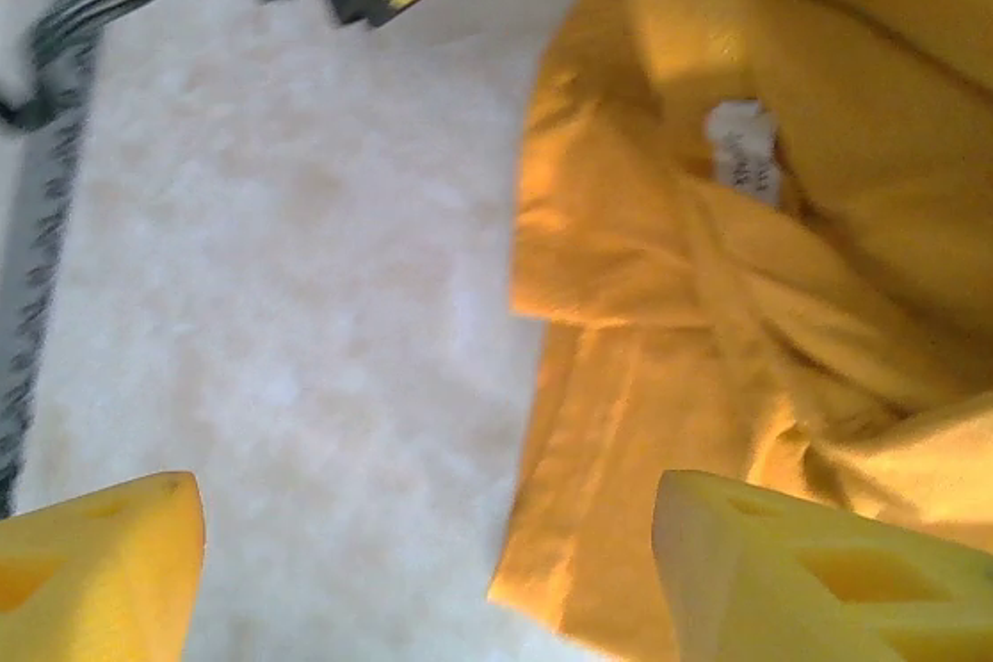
**Question:** i need the depth for the white neck label
(in cm) Roughly is fine. Spell it out.
**Answer:** Twenty centimetres.

**Question:** What is the lateral distance, with direction, from the gripper tips to the white neck label (cm)? Roughly is fine. Spell it out.
**Answer:** Nine centimetres right.

